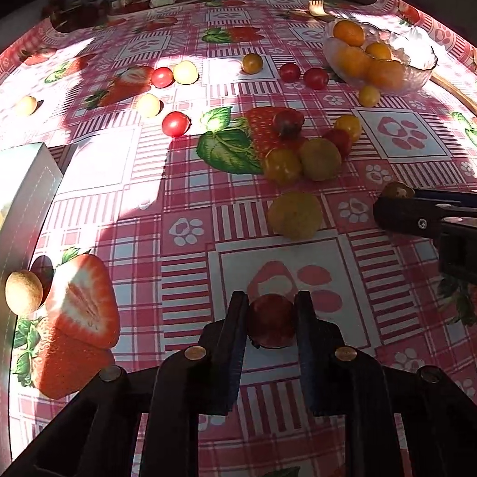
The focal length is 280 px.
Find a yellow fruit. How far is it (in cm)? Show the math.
Position in the image: (295, 215)
Edges: (267, 215), (322, 215)
Size in pixels = 322 − 267 = 55 px
Physical size ≈ 2.8 cm
Distance = focal length × physical size ÷ size in pixels = 280 × 2.8 ÷ 55 = 14.3 cm
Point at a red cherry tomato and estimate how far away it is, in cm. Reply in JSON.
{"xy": [271, 322], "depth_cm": 10.9}
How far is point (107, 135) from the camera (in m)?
0.19
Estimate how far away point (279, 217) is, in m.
0.14
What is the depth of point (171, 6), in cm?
117.2
